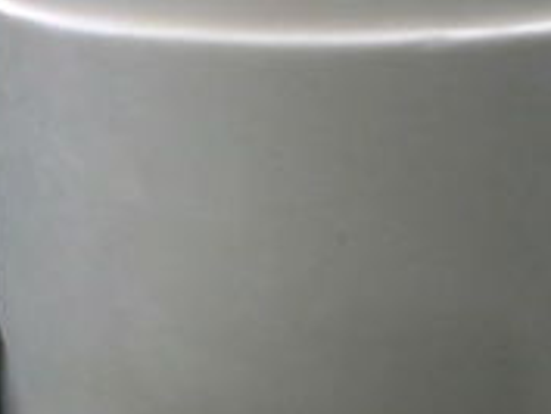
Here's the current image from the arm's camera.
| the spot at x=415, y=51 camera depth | 1.8 in |
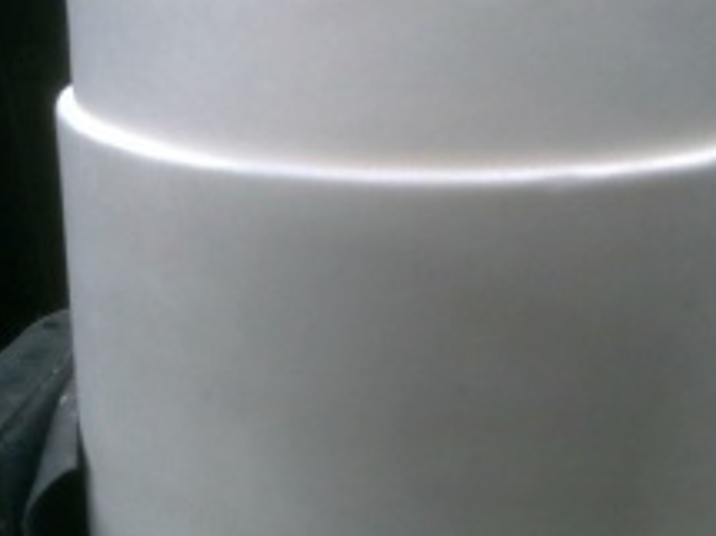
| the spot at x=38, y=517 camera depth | 2.6 in |
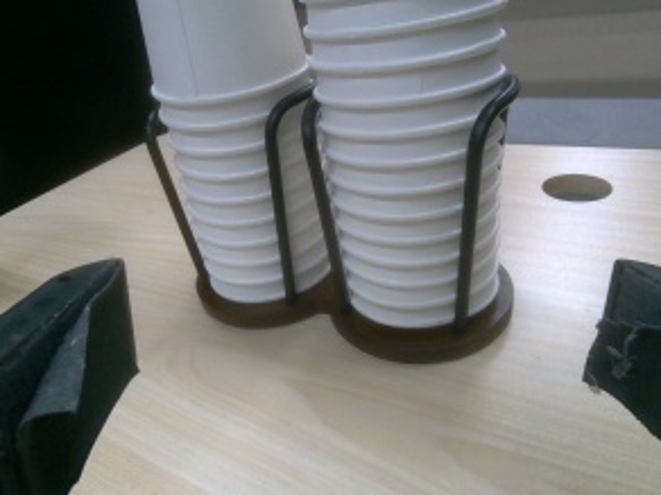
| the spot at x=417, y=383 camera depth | 9.7 in |
